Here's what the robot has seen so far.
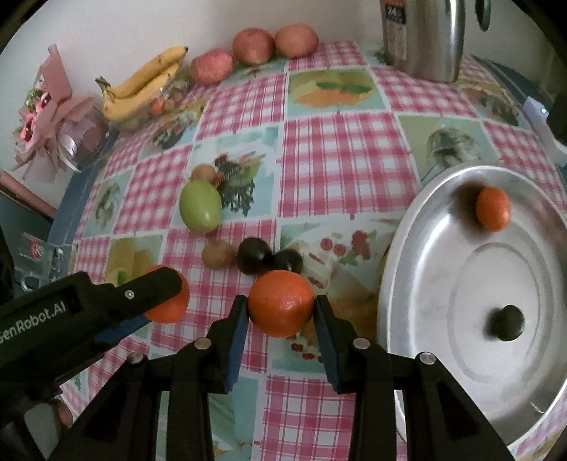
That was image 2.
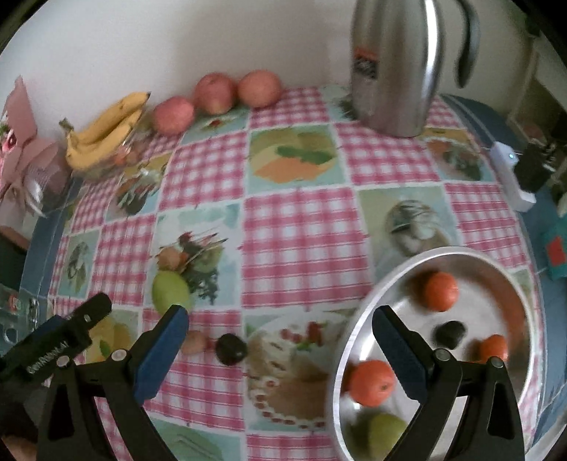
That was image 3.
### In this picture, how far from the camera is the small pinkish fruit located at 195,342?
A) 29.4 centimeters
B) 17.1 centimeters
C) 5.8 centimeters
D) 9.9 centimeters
B)

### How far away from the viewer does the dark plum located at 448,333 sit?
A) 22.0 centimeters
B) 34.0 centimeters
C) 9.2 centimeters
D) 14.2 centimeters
D)

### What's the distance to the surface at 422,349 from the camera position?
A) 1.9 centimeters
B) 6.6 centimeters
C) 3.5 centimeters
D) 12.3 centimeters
B)

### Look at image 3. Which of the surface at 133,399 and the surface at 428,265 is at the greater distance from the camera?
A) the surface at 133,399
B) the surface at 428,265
B)

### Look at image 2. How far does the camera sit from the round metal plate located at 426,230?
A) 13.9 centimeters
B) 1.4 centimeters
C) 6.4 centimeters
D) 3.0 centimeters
A)

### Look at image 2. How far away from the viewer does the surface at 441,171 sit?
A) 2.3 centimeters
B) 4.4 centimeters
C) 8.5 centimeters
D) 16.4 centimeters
D)

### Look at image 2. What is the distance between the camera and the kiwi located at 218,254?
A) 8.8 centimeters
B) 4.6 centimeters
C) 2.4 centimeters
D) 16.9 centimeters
D)

